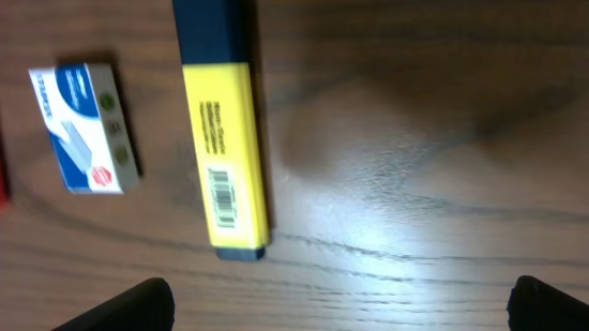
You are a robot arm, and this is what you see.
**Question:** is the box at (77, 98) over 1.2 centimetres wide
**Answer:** yes

